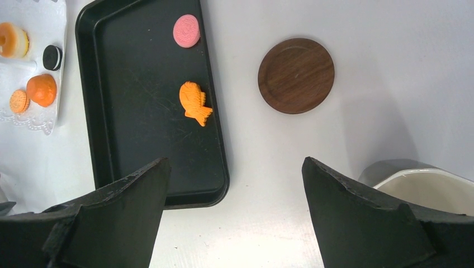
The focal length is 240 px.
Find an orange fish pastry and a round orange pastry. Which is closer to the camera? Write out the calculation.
Orange fish pastry: pixel (192, 95), depth ≈ 32.1 cm
Round orange pastry: pixel (42, 89), depth ≈ 44.1 cm
Compare the depths: 32.1 < 44.1
Closer to the camera: orange fish pastry
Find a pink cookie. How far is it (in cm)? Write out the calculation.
Location: (186, 34)
Edge pixels: (186, 14), (186, 47)
Span in the image = 47 - 14 = 33 px
Actual span ≈ 4.5 cm
Distance from the camera = focal length · actual span / span in the image = 240 · 4.5 / 33 = 32.7 cm
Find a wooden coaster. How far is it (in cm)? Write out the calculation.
Location: (297, 66)
Edge pixels: (258, 75), (334, 75)
Span in the image = 334 - 258 = 76 px
Actual span ≈ 8.8 cm
Distance from the camera = focal length · actual span / span in the image = 240 · 8.8 / 76 = 27.8 cm
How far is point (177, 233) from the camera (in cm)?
35.5
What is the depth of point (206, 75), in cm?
33.1
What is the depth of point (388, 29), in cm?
24.8
